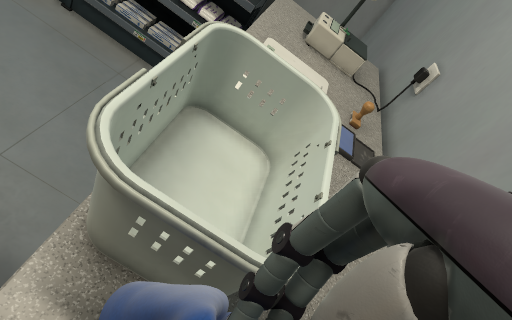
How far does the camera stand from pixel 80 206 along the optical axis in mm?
415

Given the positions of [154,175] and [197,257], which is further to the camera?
[154,175]

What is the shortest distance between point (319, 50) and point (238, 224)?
81.3 cm

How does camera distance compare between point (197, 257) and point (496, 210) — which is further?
point (197, 257)

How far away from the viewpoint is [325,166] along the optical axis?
45.3 cm

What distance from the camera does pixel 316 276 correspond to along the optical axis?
6.84 inches

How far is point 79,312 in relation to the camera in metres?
0.349

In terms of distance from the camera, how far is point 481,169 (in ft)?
2.056

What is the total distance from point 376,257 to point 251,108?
1.824ft

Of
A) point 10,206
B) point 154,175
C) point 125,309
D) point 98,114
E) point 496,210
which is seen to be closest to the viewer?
point 496,210

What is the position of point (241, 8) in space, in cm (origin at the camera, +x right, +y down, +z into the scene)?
(-8.9, -93.4, 215.3)

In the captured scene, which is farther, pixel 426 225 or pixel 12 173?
pixel 12 173

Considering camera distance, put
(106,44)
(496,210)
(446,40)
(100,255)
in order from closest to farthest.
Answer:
(496,210), (100,255), (446,40), (106,44)

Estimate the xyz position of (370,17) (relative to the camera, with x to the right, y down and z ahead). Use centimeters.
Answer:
(67.7, -84.3, 206.6)

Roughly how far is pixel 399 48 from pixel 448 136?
2.545 feet

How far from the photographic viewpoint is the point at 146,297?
0.675 feet

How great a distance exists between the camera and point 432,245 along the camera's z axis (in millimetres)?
81

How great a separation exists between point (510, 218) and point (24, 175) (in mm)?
1561

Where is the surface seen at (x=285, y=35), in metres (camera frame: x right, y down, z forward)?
(0.094, -0.396, 1.110)

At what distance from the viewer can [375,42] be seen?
1803mm

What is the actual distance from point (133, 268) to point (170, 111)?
24.1 cm

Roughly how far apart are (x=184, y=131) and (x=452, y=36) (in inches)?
36.13

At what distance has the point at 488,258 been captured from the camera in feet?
0.210
